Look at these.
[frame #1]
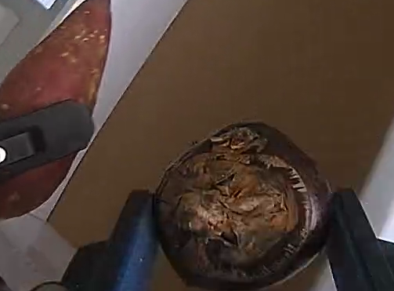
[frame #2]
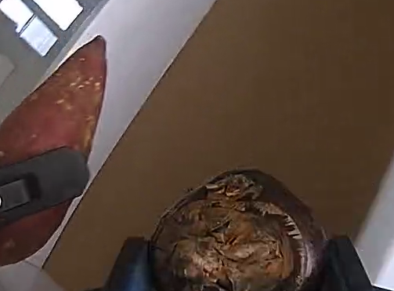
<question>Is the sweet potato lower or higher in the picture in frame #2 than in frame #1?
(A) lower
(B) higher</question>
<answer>A</answer>
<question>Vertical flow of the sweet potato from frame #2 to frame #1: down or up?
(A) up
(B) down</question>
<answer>A</answer>
